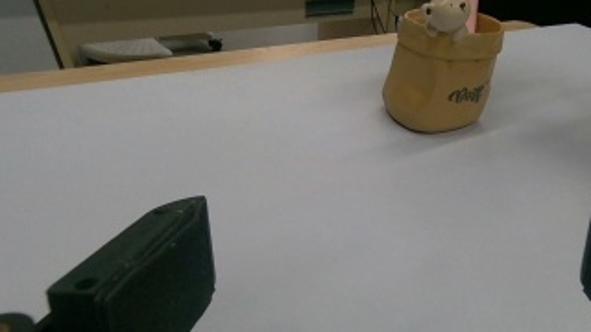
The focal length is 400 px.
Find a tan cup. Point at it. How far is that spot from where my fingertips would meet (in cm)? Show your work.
Where the fingertips would meet: at (387, 214), depth ≈ 11.4 cm
Tan cup: at (438, 82), depth ≈ 28.9 cm
Ahead = object depth - fingertip depth = 28.9 - 11.4 = 17.5 cm
Right of the fingertips ≈ 5.2 cm
Down from the fingertips ≈ -8.4 cm
Straight-line distance = sqrt(ahead^2 + right^2 + down^2) = sqrt(17.5^2 + 5.2^2 + (-8.4)^2) = 20.1 cm
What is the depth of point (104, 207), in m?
0.22
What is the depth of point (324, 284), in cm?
19.2
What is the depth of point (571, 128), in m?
0.34
